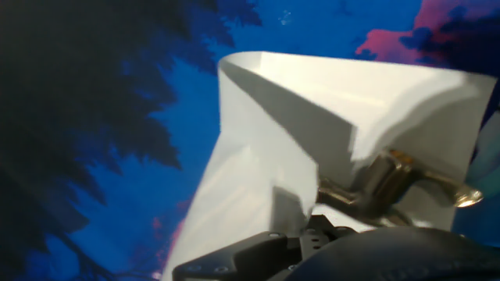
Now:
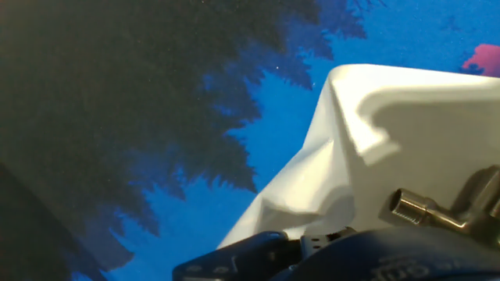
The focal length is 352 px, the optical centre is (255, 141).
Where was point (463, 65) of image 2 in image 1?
[356, 51]
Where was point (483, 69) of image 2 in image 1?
[375, 55]
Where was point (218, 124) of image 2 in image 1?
[141, 108]
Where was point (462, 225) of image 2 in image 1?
[350, 202]
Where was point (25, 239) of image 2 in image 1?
[4, 204]
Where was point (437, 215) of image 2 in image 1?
[330, 193]
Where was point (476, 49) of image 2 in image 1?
[368, 35]
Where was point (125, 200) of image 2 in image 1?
[74, 174]
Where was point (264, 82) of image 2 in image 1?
[175, 68]
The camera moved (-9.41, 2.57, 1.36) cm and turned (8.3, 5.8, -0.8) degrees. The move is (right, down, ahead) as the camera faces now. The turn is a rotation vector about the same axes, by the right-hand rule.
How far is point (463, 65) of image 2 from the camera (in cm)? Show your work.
Same point in image 1: (356, 51)
Lens distortion: small
Without the rotation = (356, 51) rotated by (-8.3, -5.8, 0.8) degrees = (317, 106)
Shift in x = 317 - 463 = -146 px
Pixels from centre = 317 - 255 = 62 px
Depth = (focal length * move right - pixels from centre * move ahead) / shift = (352 * (-9.41) - 62 * 1.36) / (-146) = (-3312.32 - 84.32) / (-146) = -3396.64 / (-146) = 23.3 cm
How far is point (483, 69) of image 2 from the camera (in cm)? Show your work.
Same point in image 1: (375, 55)
Lens distortion: small
Without the rotation = (375, 55) rotated by (-8.3, -5.8, 0.8) degrees = (335, 111)
Shift in x = 335 - 483 = -148 px
Pixels from centre = 335 - 255 = 80 px
Depth = (focal length * move right - pixels from centre * move ahead) / shift = (352 * (-9.41) - 80 * 1.36) / (-148) = (-3312.32 - 108.8) / (-148) = -3421.12 / (-148) = 23.1 cm
